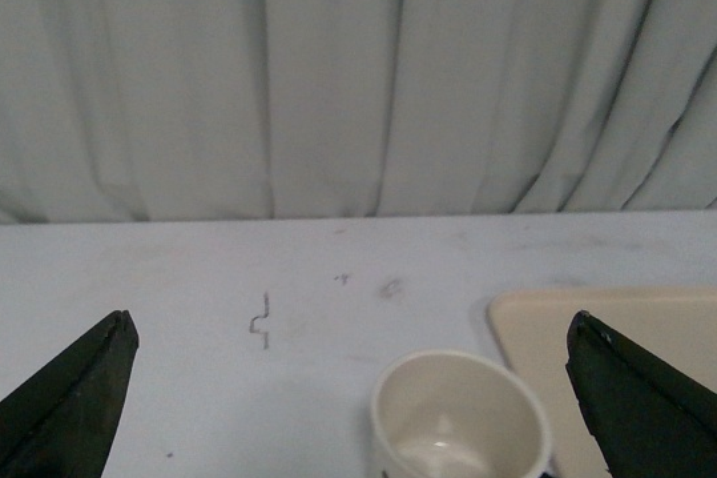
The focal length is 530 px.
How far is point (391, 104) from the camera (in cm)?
51.0
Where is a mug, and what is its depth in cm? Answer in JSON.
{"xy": [460, 448], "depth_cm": 36.4}
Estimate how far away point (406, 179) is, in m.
0.569
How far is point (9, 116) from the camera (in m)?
0.516
